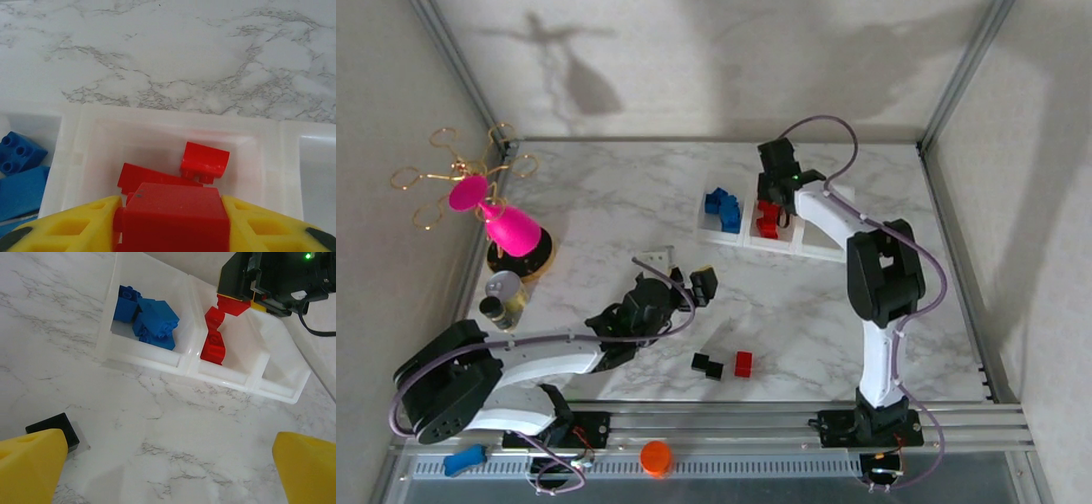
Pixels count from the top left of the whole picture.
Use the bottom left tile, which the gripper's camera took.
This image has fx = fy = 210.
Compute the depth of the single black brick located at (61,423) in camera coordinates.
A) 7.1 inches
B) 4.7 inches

A

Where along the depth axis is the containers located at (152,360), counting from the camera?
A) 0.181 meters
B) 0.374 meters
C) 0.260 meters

C

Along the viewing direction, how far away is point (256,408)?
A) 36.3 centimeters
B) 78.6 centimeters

A

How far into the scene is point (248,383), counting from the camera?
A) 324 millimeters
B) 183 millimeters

A

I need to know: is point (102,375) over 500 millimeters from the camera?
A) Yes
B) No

B

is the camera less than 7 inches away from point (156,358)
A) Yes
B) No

B

